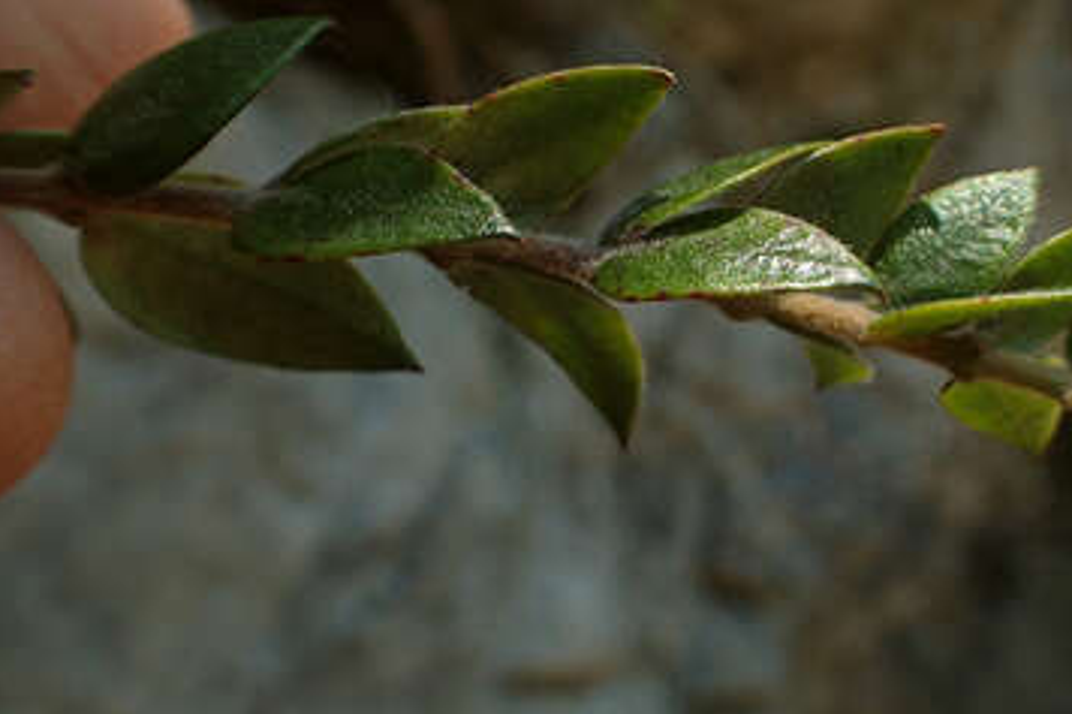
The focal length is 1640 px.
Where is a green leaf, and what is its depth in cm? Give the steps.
Position in the image: (239, 299)
Edge pixels: (82, 248), (417, 363)
Apparent size = √((417 − 82)² + (363 − 248)²) = 354 px
Physical size ≈ 1.8 cm
Distance from the camera = focal length × physical size ÷ apparent size = 1640 × 1.8 ÷ 354 = 8.3 cm
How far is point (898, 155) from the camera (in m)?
0.076
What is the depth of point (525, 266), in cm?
7.6
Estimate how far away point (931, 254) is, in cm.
7.5
